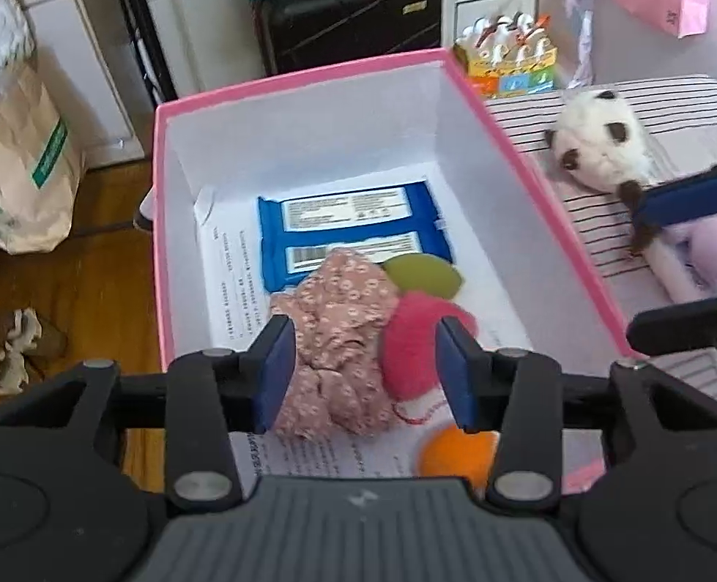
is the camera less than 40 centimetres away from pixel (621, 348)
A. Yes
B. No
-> A
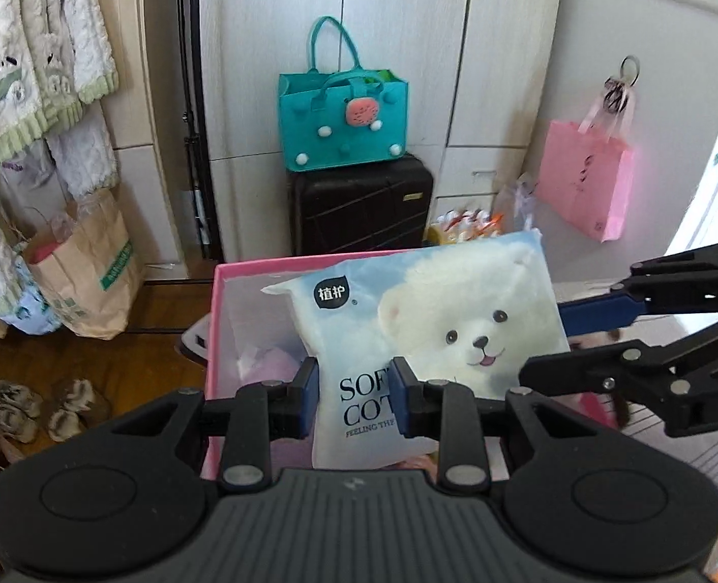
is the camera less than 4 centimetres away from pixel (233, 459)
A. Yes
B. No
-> B
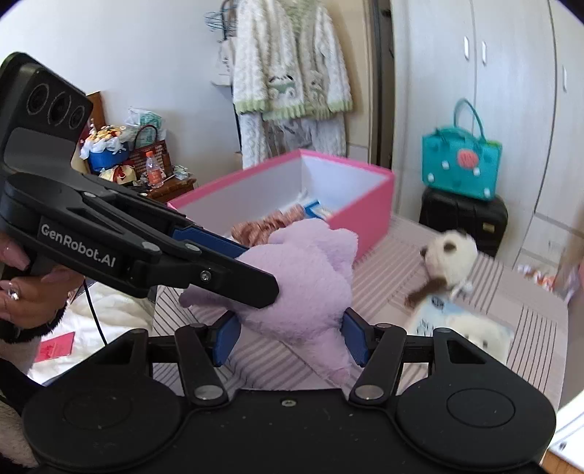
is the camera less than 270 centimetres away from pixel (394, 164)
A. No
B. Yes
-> B
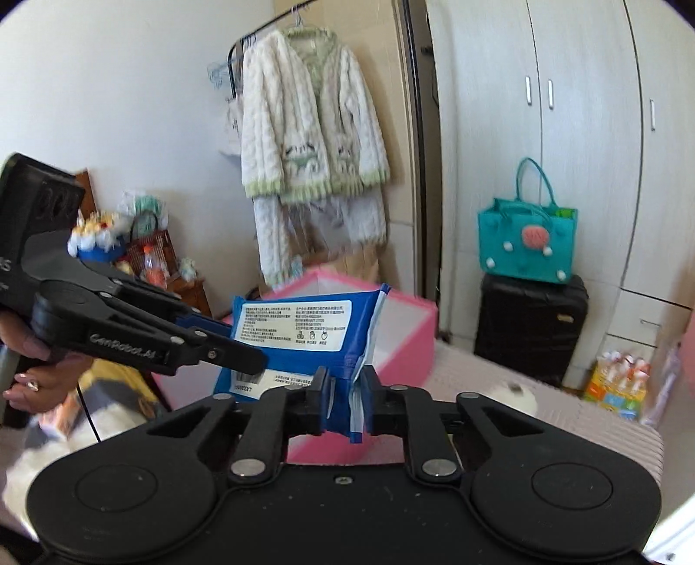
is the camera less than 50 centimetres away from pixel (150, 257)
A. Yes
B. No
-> B
